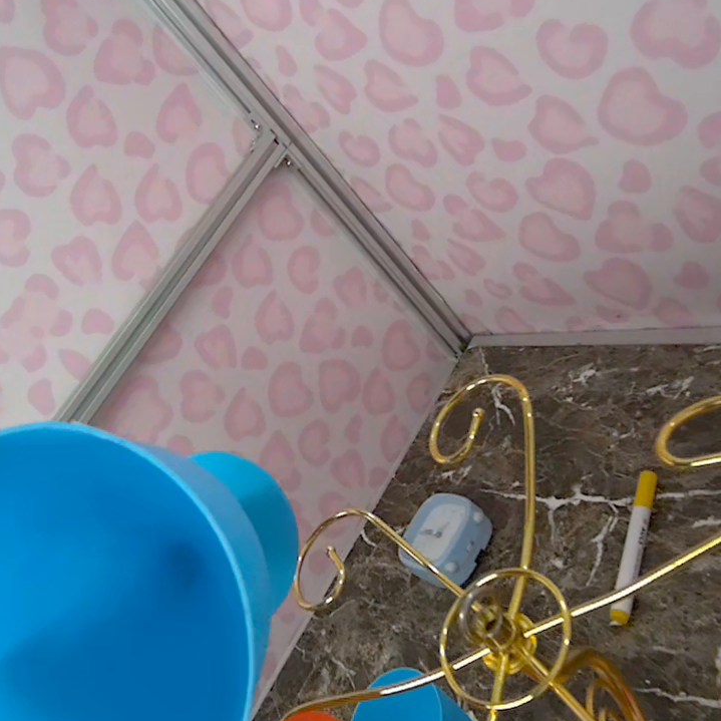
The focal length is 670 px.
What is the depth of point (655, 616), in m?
0.559
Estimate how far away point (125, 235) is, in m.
0.812
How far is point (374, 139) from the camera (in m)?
0.805
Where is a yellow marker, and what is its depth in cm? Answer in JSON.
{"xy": [633, 544], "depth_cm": 59.7}
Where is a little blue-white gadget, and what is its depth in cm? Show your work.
Position in the image: (443, 536)
Opposite edges: (412, 520), (477, 559)
Size in the image = sqrt((477 - 412)^2 + (559 - 520)^2) = 76 px
True size: about 8.8 cm
Distance = focal length * true size / size in the image = 670 * 8.8 / 76 = 77.6 cm
